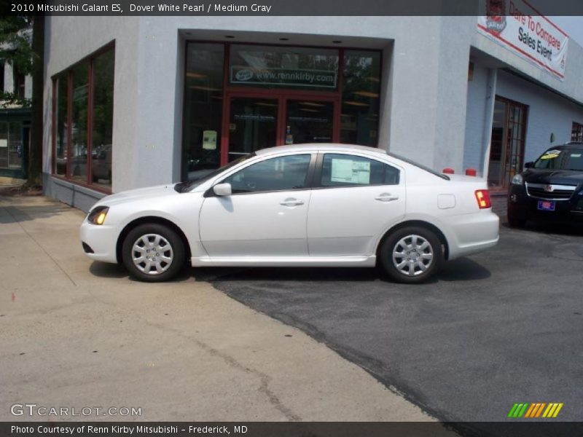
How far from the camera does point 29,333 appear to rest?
16.7 feet

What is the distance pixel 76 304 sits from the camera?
5906 mm

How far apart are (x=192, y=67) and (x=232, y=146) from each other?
1580 millimetres

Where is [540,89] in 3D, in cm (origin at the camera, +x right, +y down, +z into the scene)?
(688, -358, 1683)

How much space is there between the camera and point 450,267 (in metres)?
7.89

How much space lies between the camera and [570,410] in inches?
149

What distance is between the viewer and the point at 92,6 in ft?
41.4

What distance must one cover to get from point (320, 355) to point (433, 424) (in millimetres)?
1240

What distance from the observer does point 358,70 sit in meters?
11.0

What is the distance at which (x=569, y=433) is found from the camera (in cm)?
351

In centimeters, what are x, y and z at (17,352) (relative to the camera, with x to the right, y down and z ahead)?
(-211, 103, 468)

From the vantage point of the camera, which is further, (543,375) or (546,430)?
(543,375)

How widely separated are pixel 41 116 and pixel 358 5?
1115cm

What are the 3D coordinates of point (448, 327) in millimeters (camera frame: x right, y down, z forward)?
(1386, 961, 5371)

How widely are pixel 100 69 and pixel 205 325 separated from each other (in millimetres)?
8500

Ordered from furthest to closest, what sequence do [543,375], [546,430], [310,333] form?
[310,333], [543,375], [546,430]

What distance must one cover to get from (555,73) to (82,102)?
491 inches

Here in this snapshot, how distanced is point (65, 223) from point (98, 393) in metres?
7.75

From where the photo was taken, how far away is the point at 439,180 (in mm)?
6941

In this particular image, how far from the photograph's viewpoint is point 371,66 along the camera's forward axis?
11023 mm

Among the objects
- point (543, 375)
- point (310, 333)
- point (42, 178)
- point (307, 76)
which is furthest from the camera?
point (42, 178)

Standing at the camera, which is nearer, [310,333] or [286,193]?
[310,333]
